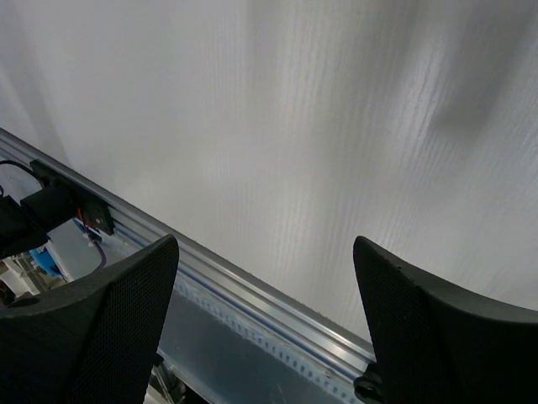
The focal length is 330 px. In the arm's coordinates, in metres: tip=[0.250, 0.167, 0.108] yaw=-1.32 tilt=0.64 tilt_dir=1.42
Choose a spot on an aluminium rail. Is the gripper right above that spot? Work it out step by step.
Aluminium rail: at (252, 295)
Going straight down, the gripper lands at: (348, 159)
Offset right in the picture ≈ -0.089 m
Offset up in the picture ≈ -0.210 m
Picture right, in the arm's axes = (cos(yaw), sin(yaw)) = (cos(-1.32), sin(-1.32)) = (0.248, -0.969)
Picture up, in the arm's axes = (-sin(yaw), cos(yaw)) = (0.969, 0.248)
Move = offset right * picture right + offset up * picture up = -0.089 * (0.248, -0.969) + (-0.210) * (0.969, 0.248) = (-0.226, 0.034) m
New position = tip + move = (0.250, 0.167) + (-0.226, 0.034) = (0.024, 0.201) m
Distance to move = sqrt((-0.226)^2 + 0.034^2) = 0.229 m
Lined up (within 0.02 m)? 0.229 >= 0.02, so no
